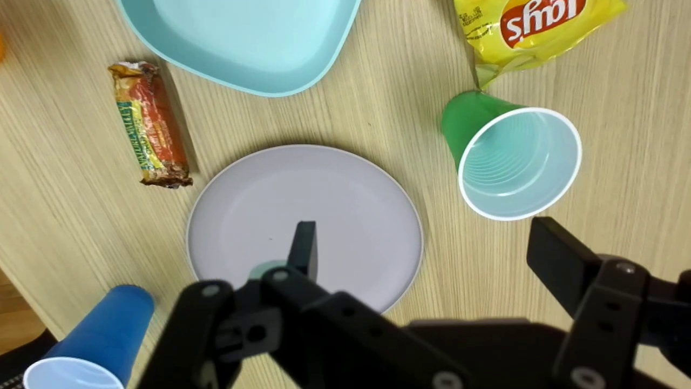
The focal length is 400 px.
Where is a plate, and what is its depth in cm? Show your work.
Location: (296, 182)
Endpoints: (195, 203), (422, 240)
Apparent span = √((422 − 195)² + (240 − 203)²) = 230 px
True span ≈ 25.5 cm
Distance from the camera = focal length × true span / apparent span = 400 × 25.5 / 230 = 44.3 cm
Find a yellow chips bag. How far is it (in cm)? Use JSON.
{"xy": [521, 31], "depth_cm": 33.4}
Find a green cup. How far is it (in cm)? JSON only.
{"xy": [514, 142], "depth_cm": 36.7}
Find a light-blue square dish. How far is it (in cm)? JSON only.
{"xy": [260, 45], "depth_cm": 35.7}
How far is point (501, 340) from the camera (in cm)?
9.0
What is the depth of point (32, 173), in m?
0.405
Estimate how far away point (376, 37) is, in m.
0.357
